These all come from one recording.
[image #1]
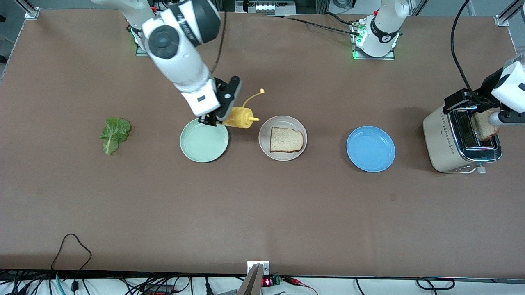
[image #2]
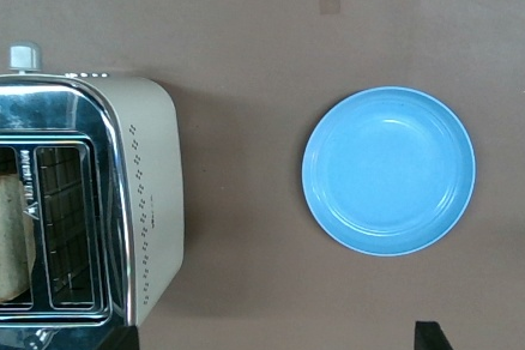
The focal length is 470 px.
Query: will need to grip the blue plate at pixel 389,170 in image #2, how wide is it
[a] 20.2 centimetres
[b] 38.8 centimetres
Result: [a] 20.2 centimetres
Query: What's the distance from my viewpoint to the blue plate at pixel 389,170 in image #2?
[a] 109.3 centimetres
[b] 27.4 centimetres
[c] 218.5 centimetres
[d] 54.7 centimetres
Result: [d] 54.7 centimetres
